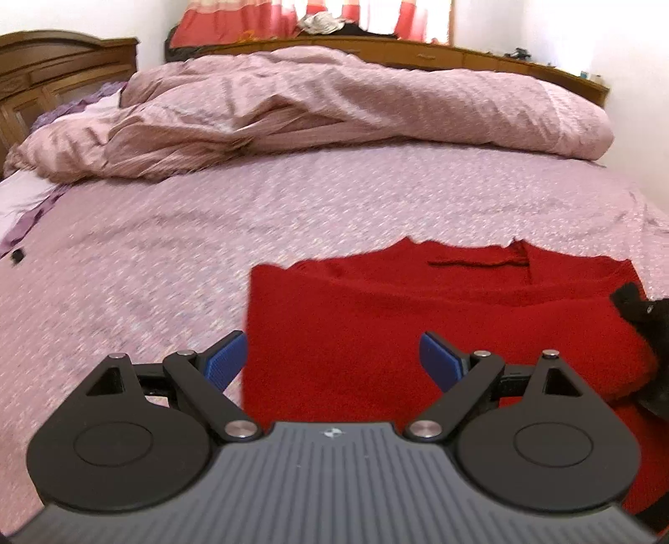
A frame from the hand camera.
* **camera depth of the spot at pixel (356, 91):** 55.9 centimeters
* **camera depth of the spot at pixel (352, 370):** 19.3 centimeters
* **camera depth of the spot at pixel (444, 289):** 27.5 centimeters
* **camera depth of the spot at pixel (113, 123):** 62.6 centimeters
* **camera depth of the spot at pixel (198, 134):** 53.2 centimeters
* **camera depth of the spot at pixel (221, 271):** 31.3 centimeters
